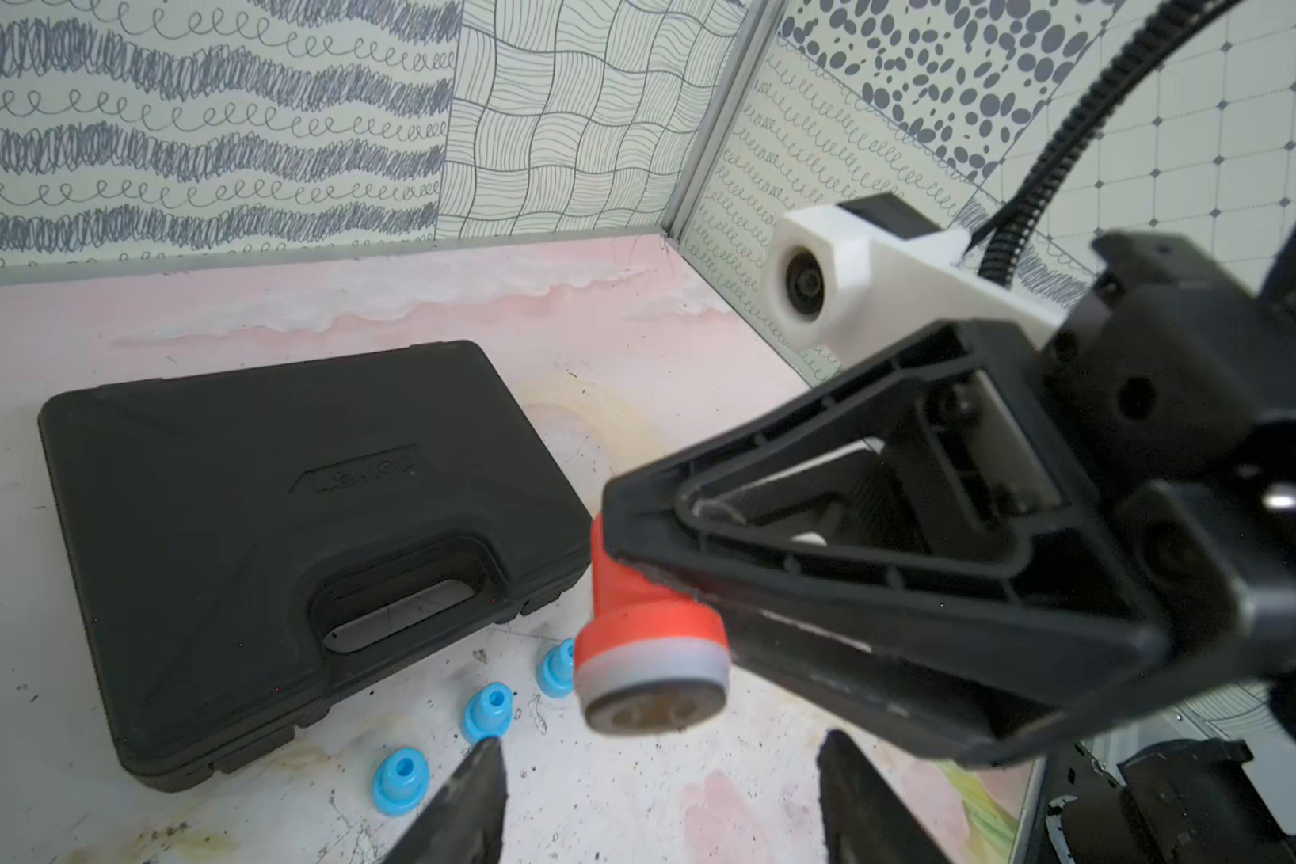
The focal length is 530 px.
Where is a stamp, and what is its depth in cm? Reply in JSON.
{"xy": [638, 607], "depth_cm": 8.6}
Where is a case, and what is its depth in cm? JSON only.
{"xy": [283, 527], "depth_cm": 26.4}
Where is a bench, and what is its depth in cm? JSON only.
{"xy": [656, 822], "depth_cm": 31.5}
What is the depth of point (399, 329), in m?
0.465
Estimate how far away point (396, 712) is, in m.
0.294
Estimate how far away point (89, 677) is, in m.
0.251
